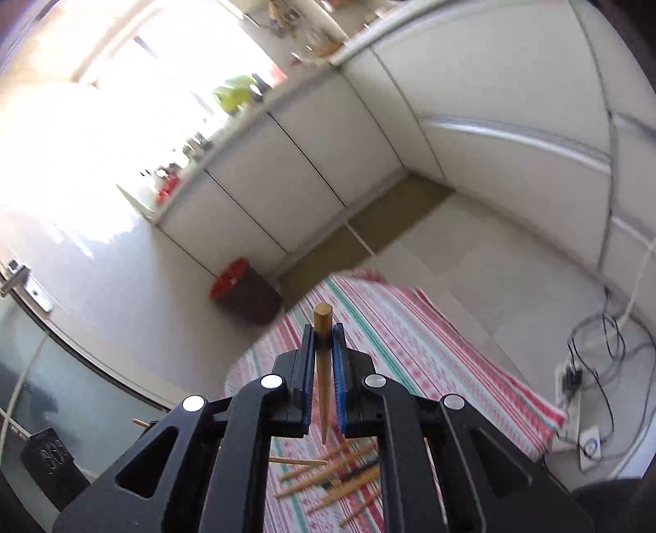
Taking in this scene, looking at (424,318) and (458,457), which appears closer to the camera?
(458,457)

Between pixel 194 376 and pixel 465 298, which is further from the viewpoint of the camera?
pixel 194 376

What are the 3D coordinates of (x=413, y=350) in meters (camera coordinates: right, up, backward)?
(0.163, -0.145, -0.425)

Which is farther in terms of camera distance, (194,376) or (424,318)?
(194,376)

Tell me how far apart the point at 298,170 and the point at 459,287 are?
882 millimetres

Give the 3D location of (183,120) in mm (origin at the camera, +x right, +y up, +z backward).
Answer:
(-969, 1037, -1313)

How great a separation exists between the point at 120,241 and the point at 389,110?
1.252 meters

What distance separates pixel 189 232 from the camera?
1163mm

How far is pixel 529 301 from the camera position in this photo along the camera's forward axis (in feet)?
1.738

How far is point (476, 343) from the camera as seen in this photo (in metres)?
0.578

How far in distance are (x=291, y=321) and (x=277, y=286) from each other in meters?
0.754

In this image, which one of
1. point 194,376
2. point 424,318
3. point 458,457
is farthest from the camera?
point 194,376

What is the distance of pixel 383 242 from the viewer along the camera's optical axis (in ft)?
3.585

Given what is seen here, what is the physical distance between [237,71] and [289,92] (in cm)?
73.3

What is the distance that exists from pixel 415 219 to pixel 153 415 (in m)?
1.187

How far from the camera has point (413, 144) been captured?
95.3 centimetres

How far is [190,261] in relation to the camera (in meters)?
1.205

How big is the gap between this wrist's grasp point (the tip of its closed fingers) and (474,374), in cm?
33.1

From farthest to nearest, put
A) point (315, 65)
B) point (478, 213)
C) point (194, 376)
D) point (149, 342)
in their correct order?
1. point (315, 65)
2. point (478, 213)
3. point (194, 376)
4. point (149, 342)

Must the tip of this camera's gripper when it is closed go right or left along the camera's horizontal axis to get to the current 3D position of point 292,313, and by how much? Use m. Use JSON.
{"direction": "left", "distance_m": 0.090}

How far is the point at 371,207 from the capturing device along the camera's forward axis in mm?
1348

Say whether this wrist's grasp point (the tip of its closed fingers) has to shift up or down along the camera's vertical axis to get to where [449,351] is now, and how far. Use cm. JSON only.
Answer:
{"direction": "down", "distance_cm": 10.1}

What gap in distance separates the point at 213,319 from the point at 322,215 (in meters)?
0.759

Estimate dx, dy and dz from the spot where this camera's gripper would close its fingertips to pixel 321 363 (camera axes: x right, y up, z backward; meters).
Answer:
(-0.002, -0.010, 0.006)

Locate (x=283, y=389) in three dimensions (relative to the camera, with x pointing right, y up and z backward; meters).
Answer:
(-0.013, -0.038, -0.075)

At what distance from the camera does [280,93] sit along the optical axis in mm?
929

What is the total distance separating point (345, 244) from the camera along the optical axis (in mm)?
1281
